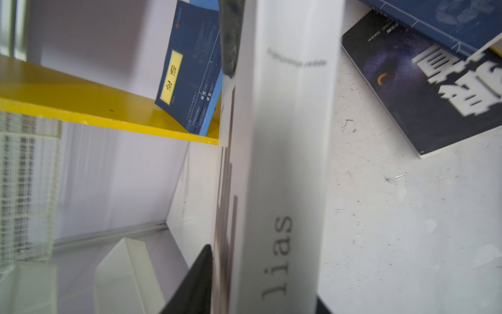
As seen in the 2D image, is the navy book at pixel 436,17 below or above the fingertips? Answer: above
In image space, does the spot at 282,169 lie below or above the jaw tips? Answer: above
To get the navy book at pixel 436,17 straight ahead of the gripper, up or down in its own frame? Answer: up
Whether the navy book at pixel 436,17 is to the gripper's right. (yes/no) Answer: yes
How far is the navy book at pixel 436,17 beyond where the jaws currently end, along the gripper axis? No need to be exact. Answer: about 17 cm
